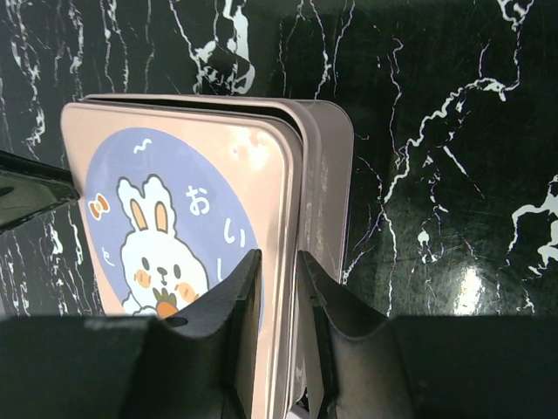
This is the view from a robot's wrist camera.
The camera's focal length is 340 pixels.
In this image, the depth of point <128, 257> is roughly 235 mm.
In this image, the depth of point <500, 207> is roughly 165 mm.
In this image, the depth of point <65, 131> is roughly 226 mm.
Comparing point <57, 186> and point <160, 382>, the smaller distance from the camera belongs to point <160, 382>.
The distance from the camera to point <194, 246> is 192 mm.
